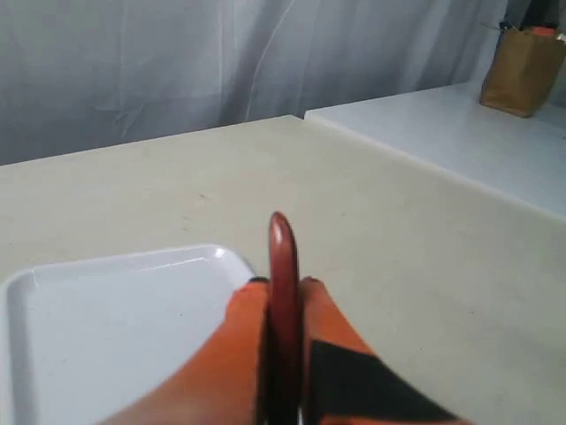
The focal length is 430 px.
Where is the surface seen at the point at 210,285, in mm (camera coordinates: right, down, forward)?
(-62, 81, 383)

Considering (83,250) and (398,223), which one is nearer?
(83,250)

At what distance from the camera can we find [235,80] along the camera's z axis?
86.6 centimetres

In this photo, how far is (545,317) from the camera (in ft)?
1.46

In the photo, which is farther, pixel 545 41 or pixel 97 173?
pixel 545 41

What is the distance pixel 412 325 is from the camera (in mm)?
394

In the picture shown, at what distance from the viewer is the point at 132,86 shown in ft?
2.30

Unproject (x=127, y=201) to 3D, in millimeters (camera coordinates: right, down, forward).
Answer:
(-172, 10, 487)

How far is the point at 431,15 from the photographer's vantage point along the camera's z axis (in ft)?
4.59

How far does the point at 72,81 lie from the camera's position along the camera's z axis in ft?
2.07

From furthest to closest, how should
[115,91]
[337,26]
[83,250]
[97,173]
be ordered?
[337,26] > [115,91] > [97,173] > [83,250]

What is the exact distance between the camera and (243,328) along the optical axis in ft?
0.28

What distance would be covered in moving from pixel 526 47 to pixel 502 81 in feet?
0.38

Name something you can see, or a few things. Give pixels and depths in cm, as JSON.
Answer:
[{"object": "small dark reddish-brown wooden spoon", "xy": [281, 252], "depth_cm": 10.0}, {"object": "brown paper bag", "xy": [522, 65], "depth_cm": 128.6}]

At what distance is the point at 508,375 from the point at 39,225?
17.18 inches

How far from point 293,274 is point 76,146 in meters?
0.67

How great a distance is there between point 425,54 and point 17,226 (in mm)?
1408

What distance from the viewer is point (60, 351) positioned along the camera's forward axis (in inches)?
11.54
